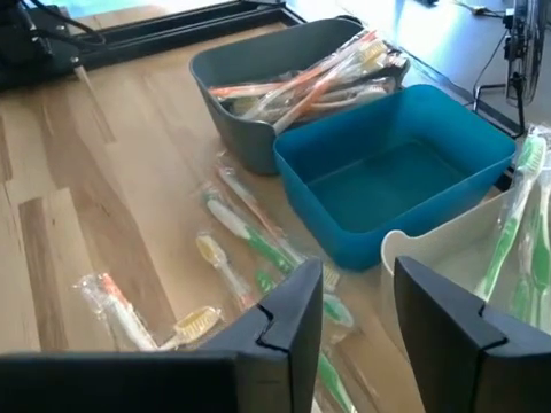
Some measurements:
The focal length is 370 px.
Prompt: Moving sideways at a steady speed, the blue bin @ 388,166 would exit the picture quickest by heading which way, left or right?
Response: right

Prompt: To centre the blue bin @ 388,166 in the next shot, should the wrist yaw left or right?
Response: right

